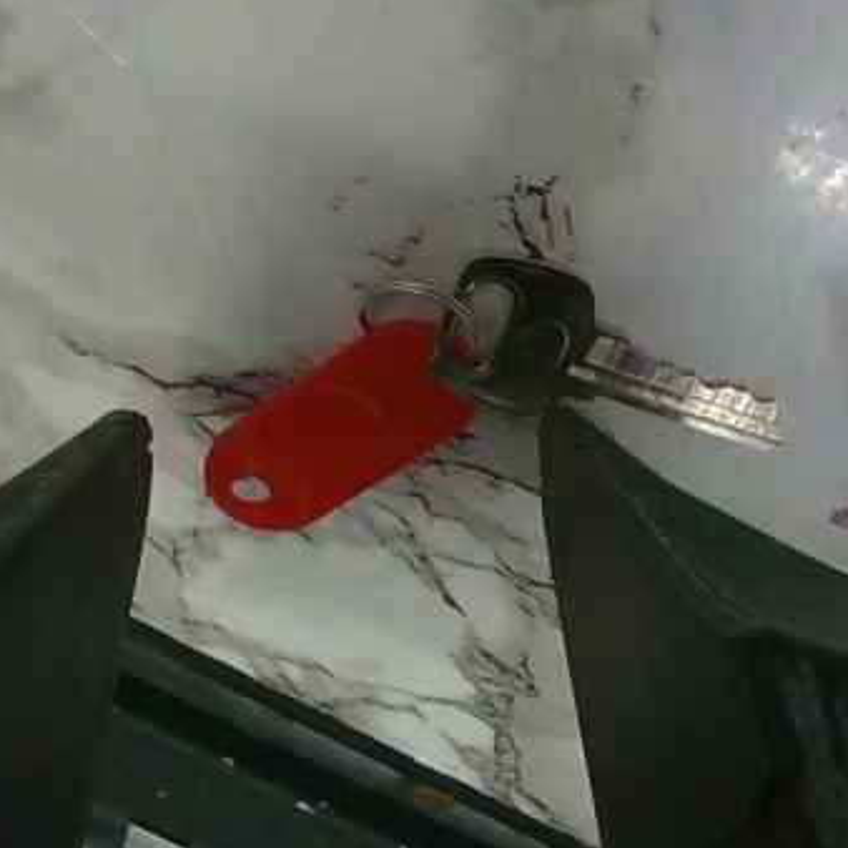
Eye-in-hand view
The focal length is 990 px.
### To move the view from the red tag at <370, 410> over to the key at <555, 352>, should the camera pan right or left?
Right

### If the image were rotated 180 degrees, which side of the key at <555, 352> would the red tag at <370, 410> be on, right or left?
Right

